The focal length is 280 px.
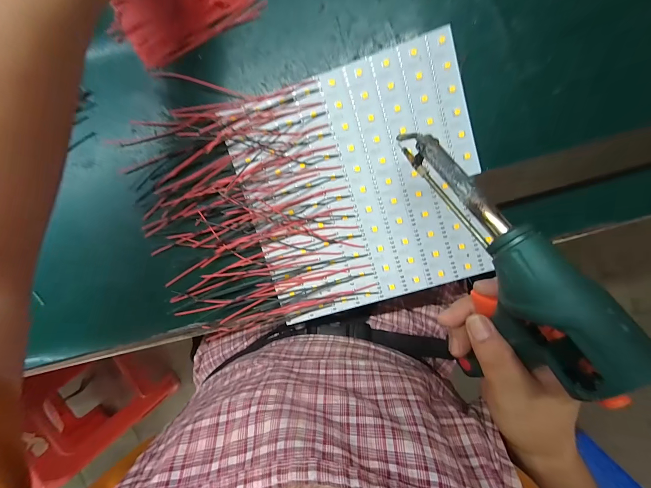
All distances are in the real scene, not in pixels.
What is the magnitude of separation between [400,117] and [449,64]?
2.18 inches

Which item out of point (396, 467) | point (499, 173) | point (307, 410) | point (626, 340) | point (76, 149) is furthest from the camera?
point (76, 149)

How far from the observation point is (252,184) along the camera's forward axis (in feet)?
0.88

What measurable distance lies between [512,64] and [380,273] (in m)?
0.21

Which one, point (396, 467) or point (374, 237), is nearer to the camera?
point (396, 467)

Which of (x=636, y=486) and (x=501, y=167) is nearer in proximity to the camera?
(x=501, y=167)

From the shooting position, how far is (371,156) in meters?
0.26

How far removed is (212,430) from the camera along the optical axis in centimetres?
17.9

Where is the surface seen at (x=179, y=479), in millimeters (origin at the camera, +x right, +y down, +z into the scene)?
(-82, 133, 158)

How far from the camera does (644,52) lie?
0.22 m

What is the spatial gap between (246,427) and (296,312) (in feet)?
0.38

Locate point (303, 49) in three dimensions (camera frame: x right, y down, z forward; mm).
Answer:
(-20, -174, 250)

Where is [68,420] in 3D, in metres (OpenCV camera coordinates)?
(-1.012, 0.694, 1.101)

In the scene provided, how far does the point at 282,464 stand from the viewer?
15.2 cm

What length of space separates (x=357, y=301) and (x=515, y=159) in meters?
0.19

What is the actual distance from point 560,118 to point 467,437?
26.2 centimetres

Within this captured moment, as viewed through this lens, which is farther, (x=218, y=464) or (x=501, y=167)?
(x=501, y=167)

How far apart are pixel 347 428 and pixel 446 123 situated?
250mm

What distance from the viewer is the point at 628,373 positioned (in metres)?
0.12

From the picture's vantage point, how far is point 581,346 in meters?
0.13

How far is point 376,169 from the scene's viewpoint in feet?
0.84

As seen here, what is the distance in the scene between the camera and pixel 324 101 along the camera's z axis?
0.821 feet

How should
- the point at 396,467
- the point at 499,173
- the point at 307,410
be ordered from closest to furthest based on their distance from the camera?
the point at 396,467 < the point at 307,410 < the point at 499,173
